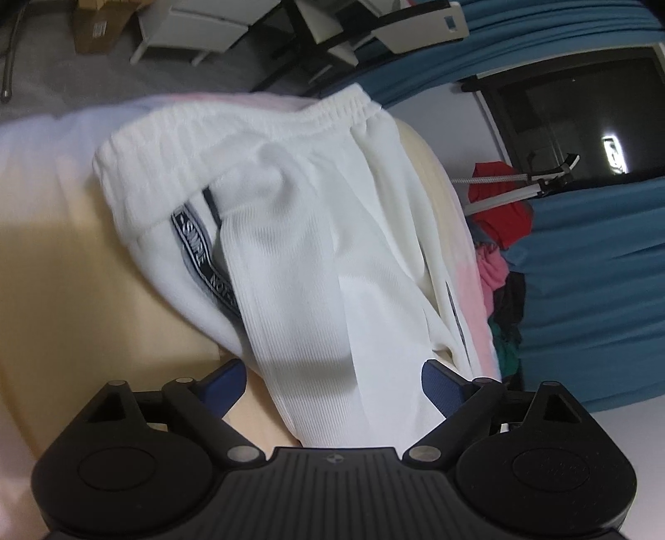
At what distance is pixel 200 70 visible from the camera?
0.958m

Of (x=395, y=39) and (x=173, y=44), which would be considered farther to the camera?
(x=395, y=39)

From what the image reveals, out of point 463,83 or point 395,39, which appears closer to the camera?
point 395,39

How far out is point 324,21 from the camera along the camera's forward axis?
1006 millimetres

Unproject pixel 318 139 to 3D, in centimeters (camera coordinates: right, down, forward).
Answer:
(-1.6, -13.2, 25.6)

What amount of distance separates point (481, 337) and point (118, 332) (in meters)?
0.695

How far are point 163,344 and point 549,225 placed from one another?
1.863 m

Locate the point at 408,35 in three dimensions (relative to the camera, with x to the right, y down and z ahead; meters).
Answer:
(0.290, -1.010, 0.911)

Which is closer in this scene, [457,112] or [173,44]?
[173,44]

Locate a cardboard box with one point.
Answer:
(104,20)

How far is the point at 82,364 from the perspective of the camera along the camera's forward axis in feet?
0.348

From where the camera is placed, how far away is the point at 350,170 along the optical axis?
288 millimetres

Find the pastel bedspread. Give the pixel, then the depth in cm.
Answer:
(83,266), 11.3 cm

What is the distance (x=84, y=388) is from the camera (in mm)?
104

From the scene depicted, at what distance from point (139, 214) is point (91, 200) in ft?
0.139

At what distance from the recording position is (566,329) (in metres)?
1.584

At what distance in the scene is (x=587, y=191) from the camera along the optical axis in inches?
47.69

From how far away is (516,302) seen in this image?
1545 millimetres

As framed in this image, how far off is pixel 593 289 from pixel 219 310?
2.072 meters
